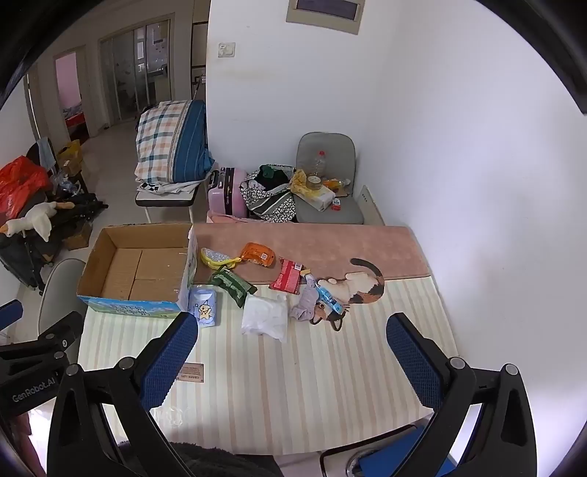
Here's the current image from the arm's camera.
Prompt: Is the point at column 310, row 253 nearer the camera than the point at column 227, row 283, or is it the reverse?
Response: the point at column 227, row 283

Prompt: Find the distance between the point at column 104, row 208 and the camera. (Unit: centimeters)
Response: roughly 152.5 cm

Prompt: I'd like to know the distance between the point at column 227, row 283 and the point at column 195, row 114. (Unit: centimeters)
Response: roughly 104.7 cm

Prompt: Out of the point at column 139, row 386 and the point at column 195, row 114, which is closer in?
Response: the point at column 139, row 386

Prompt: farther from camera: the point at column 254, row 308 than the point at column 154, row 303?
Response: yes

